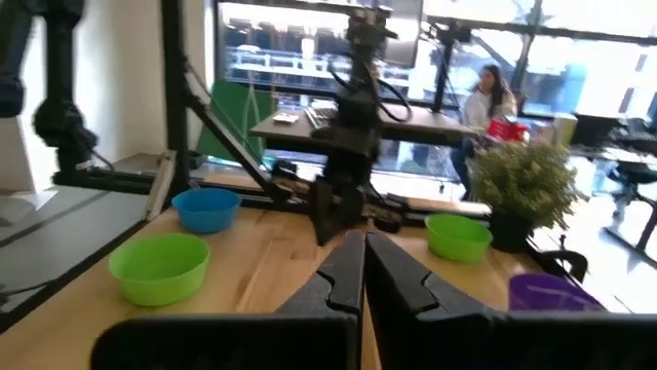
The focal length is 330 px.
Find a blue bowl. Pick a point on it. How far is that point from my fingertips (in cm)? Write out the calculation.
Where the fingertips would meet: at (366, 242), depth ≈ 10.9 cm
Blue bowl: at (208, 214), depth ≈ 58.0 cm
Forward = object depth - fingertip depth = 58.0 - 10.9 = 47.1 cm
Right of the fingertips ≈ -23.0 cm
Down from the fingertips ≈ 3.1 cm
Total distance = sqrt(forward^2 + right^2 + down^2) = sqrt(47.1^2 + (-23.0)^2 + 3.1^2) = 52.5 cm
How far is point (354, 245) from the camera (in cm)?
9.2
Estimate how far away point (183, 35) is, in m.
0.614
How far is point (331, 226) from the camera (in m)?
0.397
